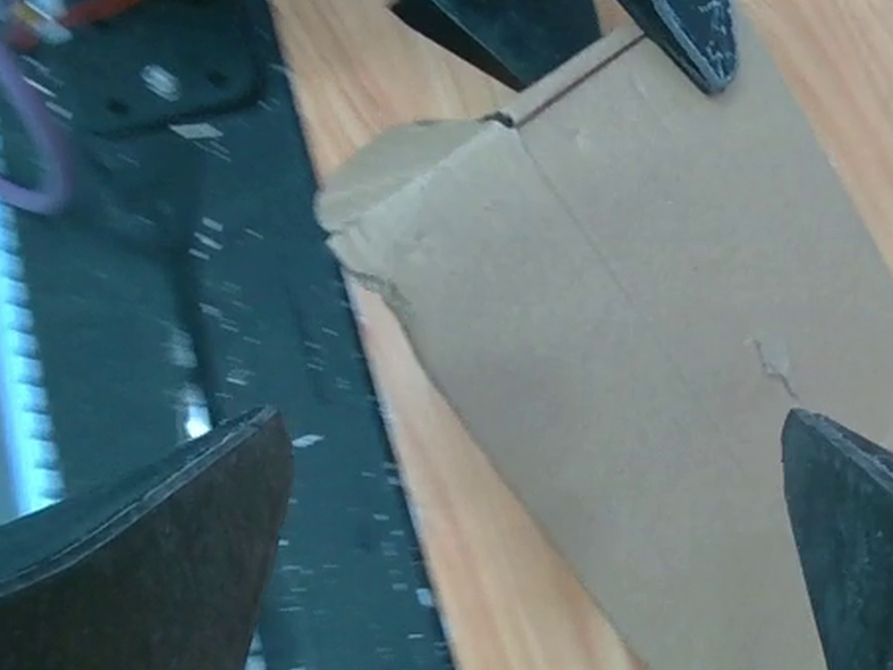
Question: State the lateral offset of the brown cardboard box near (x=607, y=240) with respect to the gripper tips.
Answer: 2.2 cm to the right

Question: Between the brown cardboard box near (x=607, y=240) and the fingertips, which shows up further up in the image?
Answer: the brown cardboard box near (x=607, y=240)

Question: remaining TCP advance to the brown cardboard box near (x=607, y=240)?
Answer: 6.3 cm

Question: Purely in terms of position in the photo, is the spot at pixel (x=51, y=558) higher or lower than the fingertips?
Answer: lower

